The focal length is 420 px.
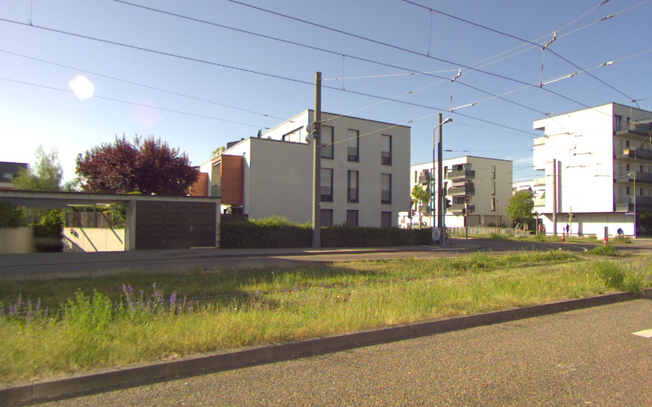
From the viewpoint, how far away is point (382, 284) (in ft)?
31.1

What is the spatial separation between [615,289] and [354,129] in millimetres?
24809

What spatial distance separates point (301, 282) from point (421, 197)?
62038 millimetres

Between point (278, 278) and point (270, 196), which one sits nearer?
point (278, 278)

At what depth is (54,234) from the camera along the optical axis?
120ft

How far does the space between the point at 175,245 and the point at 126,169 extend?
7.94m

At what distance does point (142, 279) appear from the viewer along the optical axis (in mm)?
10028

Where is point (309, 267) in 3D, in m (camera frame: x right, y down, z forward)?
(-0.52, 1.88, 12.74)

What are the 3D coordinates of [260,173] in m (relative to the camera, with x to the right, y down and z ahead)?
(-4.24, -1.89, 27.25)

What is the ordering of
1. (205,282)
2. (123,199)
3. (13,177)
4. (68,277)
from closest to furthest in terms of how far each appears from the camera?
(205,282)
(68,277)
(123,199)
(13,177)

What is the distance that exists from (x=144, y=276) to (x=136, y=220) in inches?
430

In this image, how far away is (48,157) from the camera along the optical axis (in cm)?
5176

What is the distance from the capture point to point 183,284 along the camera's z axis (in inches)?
358

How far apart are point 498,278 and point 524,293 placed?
2.40 m

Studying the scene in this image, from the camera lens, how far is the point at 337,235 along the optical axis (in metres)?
25.7

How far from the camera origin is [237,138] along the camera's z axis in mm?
34304

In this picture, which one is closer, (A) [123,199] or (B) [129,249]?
(B) [129,249]

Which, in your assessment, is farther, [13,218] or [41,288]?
[13,218]

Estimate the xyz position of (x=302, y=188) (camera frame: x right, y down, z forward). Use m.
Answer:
(-1.64, -0.98, 28.86)

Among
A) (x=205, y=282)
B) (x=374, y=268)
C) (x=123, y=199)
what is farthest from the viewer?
(x=123, y=199)

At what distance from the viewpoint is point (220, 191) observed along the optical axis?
27143 millimetres

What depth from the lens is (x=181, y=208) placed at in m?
21.1

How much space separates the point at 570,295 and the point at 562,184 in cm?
5854
